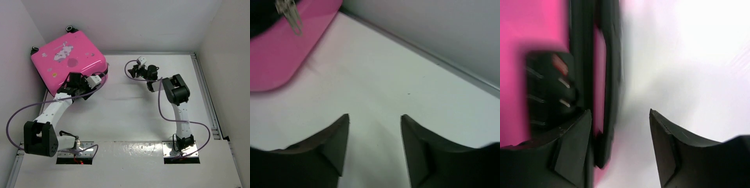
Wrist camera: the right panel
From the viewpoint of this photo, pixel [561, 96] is 12.0 cm away.
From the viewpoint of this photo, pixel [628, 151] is 29.8 cm away.
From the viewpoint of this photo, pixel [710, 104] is 22.8 cm away.
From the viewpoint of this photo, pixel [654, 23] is 23.4 cm away.
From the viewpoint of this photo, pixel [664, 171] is 9.7 cm away.
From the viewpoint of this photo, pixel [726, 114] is 22.3 cm away.
